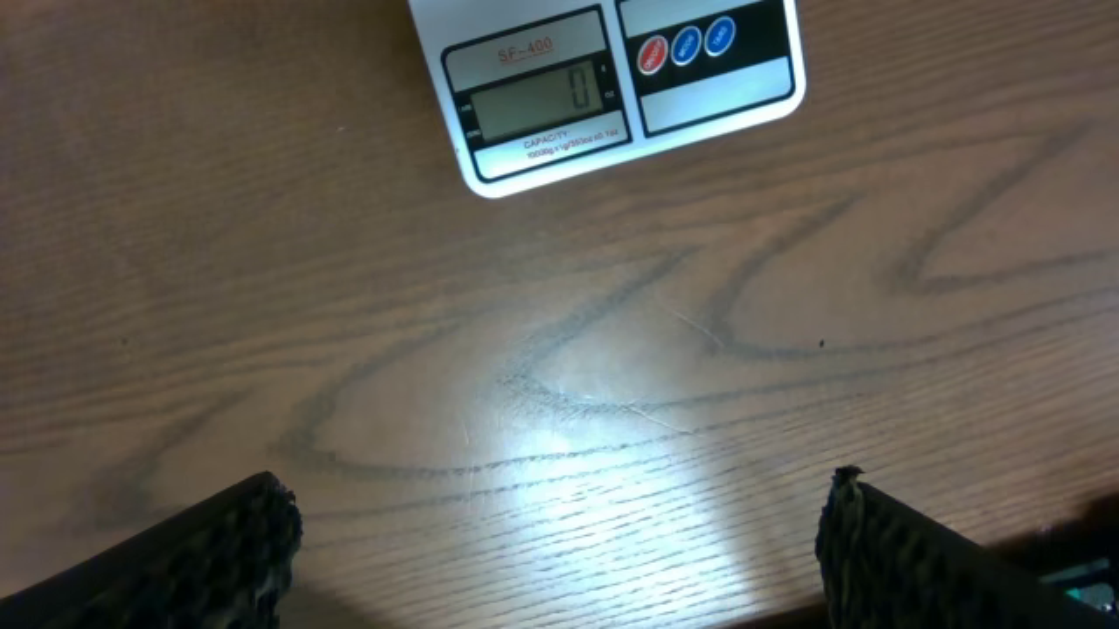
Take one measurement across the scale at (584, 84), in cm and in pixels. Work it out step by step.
Physical span ≈ 15.3 cm
Edges: (439, 98), (801, 98)
Apparent span = 801 - 439 = 362 px
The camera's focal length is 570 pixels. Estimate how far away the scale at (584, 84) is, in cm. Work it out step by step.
Depth = focal length × physical span / apparent span = 570 × 15.3 / 362 = 24.1 cm
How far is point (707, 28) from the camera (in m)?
0.23
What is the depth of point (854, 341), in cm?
27.4
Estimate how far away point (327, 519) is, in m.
0.28
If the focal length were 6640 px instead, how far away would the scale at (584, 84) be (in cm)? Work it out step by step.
Depth = focal length × physical span / apparent span = 6640 × 15.3 / 362 = 280.6 cm
